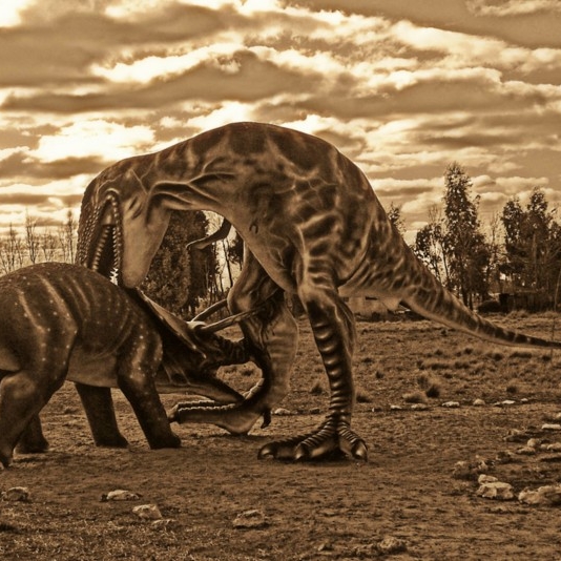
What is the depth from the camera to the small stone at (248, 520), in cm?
523.4
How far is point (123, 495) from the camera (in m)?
5.977
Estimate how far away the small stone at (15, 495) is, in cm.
600.8
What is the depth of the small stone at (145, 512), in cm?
546.9
